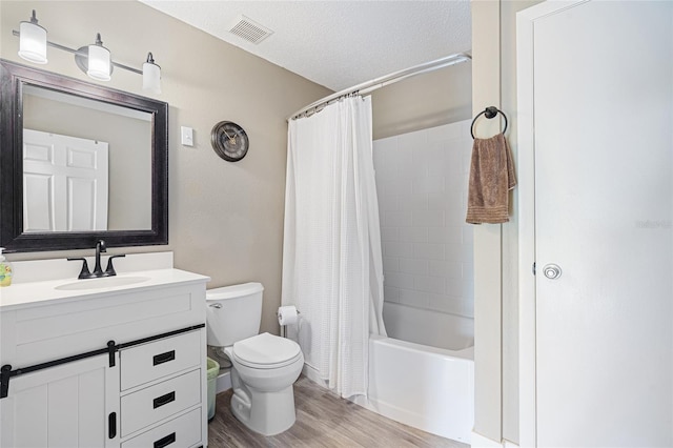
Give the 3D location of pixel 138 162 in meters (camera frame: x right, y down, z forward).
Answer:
(-1.16, -0.36, 1.85)

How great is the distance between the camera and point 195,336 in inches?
61.9

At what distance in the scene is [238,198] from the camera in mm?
2318

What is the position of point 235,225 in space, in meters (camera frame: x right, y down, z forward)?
(-0.74, 0.01, 2.29)

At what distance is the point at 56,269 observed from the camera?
1.56m

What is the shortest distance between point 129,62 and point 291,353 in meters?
1.91

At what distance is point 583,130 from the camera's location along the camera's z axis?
4.17 ft

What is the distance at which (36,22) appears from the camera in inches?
56.2

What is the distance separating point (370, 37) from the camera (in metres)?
2.20

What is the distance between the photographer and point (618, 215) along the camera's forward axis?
1.21 metres

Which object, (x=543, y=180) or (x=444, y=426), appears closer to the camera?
(x=543, y=180)

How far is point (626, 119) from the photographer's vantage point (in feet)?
3.91

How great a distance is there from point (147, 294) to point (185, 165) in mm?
949

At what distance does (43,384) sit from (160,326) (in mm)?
411

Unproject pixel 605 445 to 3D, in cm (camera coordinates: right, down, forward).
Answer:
(106, 87, 125)

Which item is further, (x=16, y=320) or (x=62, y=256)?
(x=62, y=256)

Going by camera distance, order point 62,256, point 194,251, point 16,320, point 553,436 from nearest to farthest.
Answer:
point 16,320 → point 553,436 → point 62,256 → point 194,251

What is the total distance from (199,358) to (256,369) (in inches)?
11.7

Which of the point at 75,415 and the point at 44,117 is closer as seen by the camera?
the point at 75,415

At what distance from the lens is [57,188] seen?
1.58 metres

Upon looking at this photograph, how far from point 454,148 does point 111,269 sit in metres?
2.41

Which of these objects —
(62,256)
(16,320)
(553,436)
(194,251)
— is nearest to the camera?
(16,320)

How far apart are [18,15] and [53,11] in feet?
0.48
